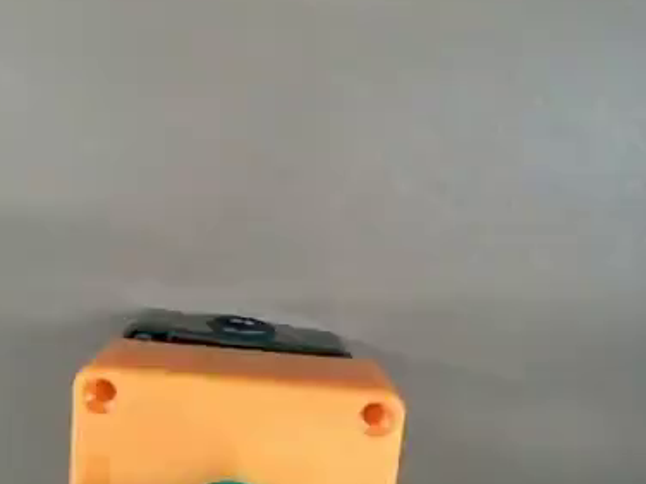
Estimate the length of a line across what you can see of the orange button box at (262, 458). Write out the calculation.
Actual span ≈ 7.9 cm
Endpoints: (71, 453), (399, 463)
Span in pixels = √((399 - 71)² + (463 - 453)²) = 328 px
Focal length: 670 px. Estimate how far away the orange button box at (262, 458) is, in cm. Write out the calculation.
Depth = focal length · actual span / span in pixels = 670 · 7.9 / 328 = 16.1 cm
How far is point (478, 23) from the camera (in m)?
0.21
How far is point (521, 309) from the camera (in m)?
0.23
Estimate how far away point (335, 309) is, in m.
0.23
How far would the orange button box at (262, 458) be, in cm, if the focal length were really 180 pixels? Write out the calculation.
Depth = focal length · actual span / span in pixels = 180 · 7.9 / 328 = 4.3 cm
